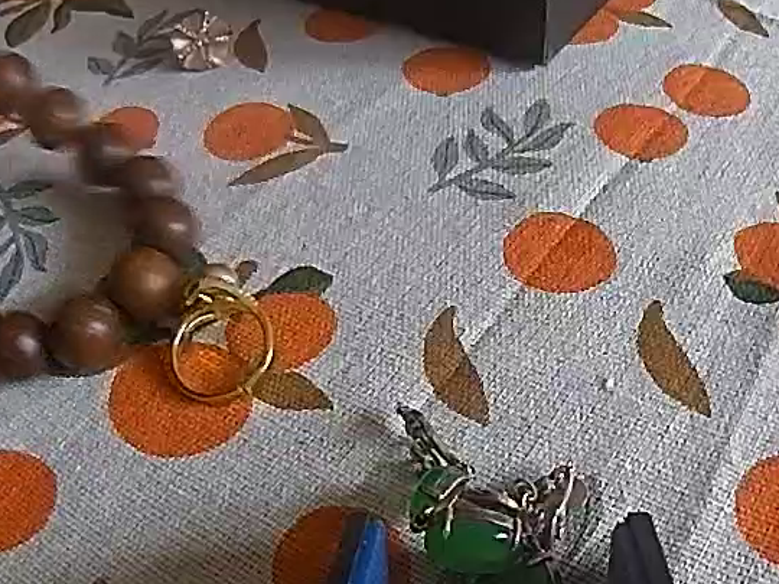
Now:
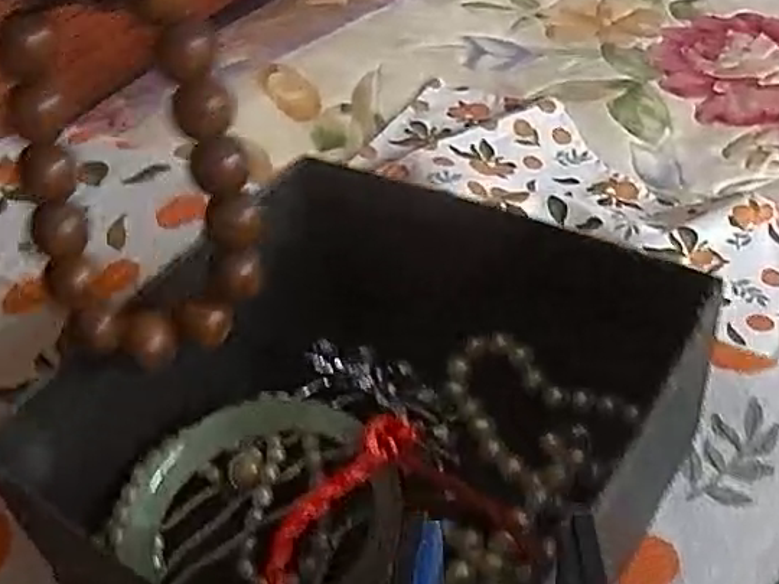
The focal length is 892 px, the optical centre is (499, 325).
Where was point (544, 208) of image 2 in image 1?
out of view
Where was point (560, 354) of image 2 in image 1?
out of view
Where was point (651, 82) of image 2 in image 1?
out of view
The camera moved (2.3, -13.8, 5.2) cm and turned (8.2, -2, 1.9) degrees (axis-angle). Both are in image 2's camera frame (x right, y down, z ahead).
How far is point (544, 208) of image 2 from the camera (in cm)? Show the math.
Same point in image 1: out of view, so can't triangulate
Estimated depth ≈ 73.7 cm
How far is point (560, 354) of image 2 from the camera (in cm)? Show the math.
Same point in image 1: out of view, so can't triangulate
Estimated depth ≈ 23.9 cm
